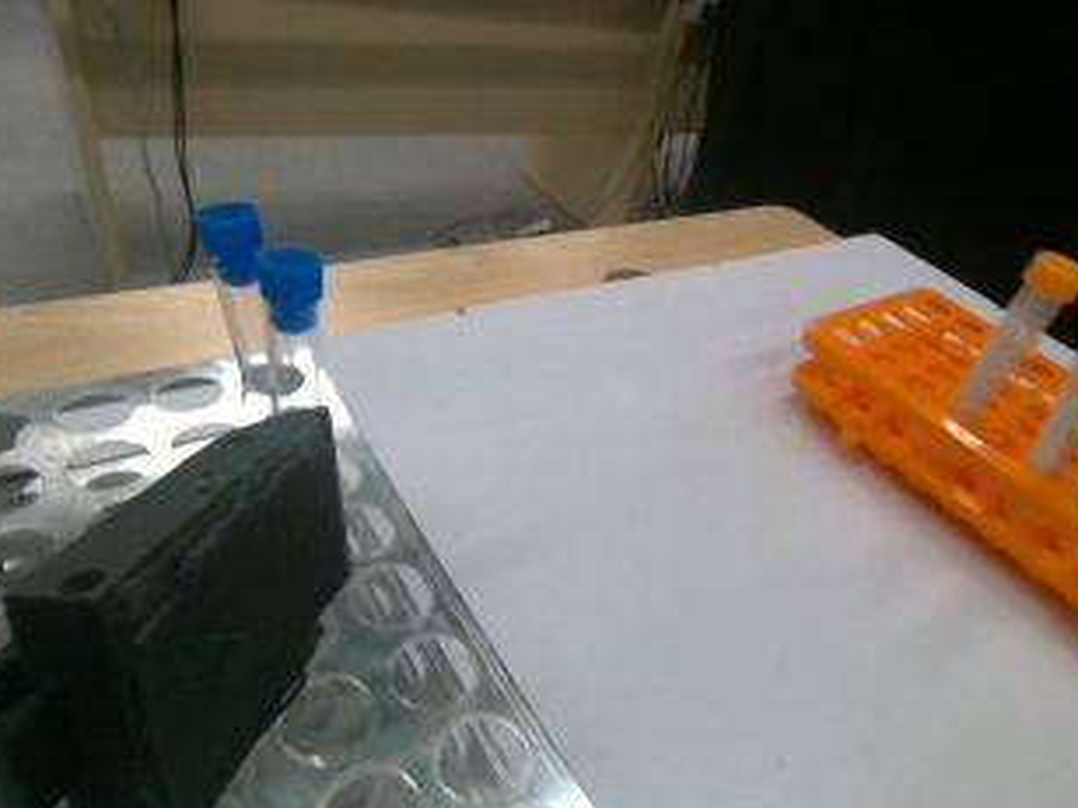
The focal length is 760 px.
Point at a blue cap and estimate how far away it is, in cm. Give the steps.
Position in the image: (225, 222)
Edge pixels: (227, 204), (227, 281)
Apparent span = 281 - 204 = 77 px
Real span ≈ 2.1 cm
Distance = focal length * real span / apparent span = 760 * 2.1 / 77 = 20.7 cm
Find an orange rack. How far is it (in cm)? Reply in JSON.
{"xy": [890, 348], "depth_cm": 39.3}
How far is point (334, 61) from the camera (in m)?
1.392
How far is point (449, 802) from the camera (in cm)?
15.0
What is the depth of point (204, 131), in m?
1.345
